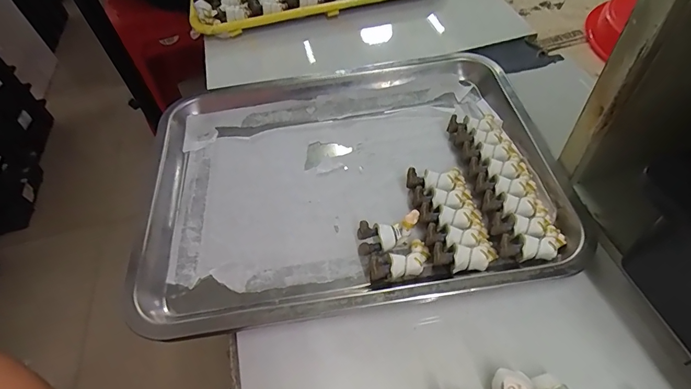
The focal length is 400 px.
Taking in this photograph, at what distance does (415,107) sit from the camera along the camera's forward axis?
0.411 metres

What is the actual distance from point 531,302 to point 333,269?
0.486 ft

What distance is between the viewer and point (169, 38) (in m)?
1.197

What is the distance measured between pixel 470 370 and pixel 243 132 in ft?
0.971

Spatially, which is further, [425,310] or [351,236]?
[351,236]

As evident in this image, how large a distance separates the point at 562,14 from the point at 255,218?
47.8cm

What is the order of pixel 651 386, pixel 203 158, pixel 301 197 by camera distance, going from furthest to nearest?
pixel 203 158 → pixel 301 197 → pixel 651 386

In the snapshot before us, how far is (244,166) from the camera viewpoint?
0.377 m

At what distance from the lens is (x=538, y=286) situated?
0.293 m

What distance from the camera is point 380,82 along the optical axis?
418 millimetres

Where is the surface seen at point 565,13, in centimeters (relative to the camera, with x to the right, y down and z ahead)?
(28.8, -23.6, 51.8)

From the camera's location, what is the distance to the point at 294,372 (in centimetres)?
27.1

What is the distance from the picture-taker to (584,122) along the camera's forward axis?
0.288 meters

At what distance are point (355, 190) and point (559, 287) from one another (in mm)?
175

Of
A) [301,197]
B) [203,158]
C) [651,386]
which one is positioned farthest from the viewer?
[203,158]

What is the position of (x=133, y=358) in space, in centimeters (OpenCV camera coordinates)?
(-80.6, 62.1, 150.2)

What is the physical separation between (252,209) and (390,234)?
4.96 inches

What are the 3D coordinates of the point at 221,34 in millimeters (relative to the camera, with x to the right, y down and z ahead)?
(-161, -207, 514)

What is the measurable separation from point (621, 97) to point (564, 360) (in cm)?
17.6

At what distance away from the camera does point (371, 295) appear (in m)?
0.273

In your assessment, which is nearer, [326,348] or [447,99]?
[326,348]

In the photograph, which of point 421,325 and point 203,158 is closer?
point 421,325

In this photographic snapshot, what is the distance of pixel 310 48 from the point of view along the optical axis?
21.07 inches
